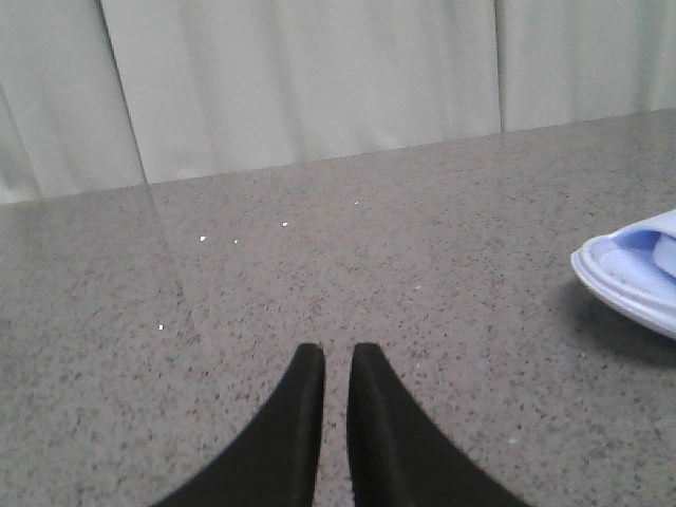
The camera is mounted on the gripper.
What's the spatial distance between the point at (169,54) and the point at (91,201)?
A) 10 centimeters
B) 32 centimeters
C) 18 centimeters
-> C)
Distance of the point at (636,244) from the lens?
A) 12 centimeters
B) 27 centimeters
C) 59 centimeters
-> B)
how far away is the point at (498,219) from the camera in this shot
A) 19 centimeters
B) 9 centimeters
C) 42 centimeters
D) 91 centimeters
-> C)
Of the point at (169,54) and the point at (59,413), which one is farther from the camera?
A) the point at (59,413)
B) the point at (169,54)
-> B)
